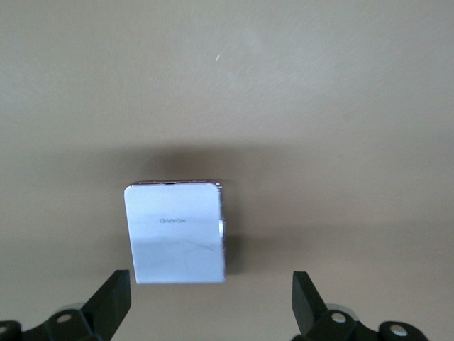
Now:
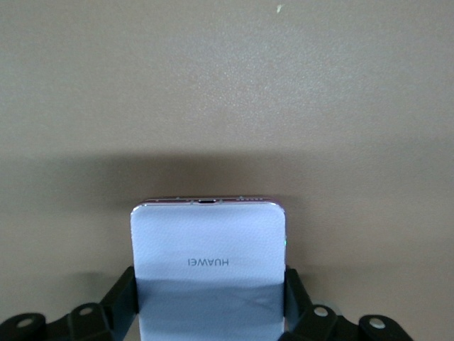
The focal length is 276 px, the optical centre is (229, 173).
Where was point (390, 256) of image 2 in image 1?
[296, 217]
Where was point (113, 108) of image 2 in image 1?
[113, 121]
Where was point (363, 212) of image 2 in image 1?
[277, 188]
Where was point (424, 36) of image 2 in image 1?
[312, 75]
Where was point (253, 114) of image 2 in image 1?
[202, 125]
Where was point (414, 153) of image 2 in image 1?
[309, 150]
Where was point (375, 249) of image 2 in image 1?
[286, 213]
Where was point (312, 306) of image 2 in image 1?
on the gripper
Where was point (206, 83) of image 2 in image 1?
[171, 105]
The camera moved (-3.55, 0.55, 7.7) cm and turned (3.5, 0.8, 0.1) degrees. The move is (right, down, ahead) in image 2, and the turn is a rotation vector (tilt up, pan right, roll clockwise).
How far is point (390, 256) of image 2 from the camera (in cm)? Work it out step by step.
Same point in image 1: (296, 217)
Lens distortion: small
With the camera's turn undone = (296, 217) rotated by (-3.5, -0.8, -0.1) degrees = (293, 234)
Disparity in x = 293 - 390 = -97 px
Pixels from centre = 293 - 229 = 64 px
Depth = (focal length · move right - pixels from centre · move ahead) / disparity = (276 · (-3.55) - 64 · 7.7) / (-97) = (-979.8 - 492.8) / (-97) = -1472.6 / (-97) = 15.2 cm
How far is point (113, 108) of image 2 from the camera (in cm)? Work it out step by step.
Same point in image 1: (113, 121)
Lens distortion: small
With the camera's turn undone = (113, 121) rotated by (-3.5, -0.8, -0.1) degrees = (109, 138)
Disparity in y = 138 - 108 = 30 px
Pixels from centre = 138 - 173 = -35 px
Depth = (focal length · move down - pixels from centre · move ahead) / disparity = (276 · 0.55 - (-35) · 7.7) / 30 = (151.8 - (-269.5)) / 30 = 421.3 / 30 = 14.0 cm
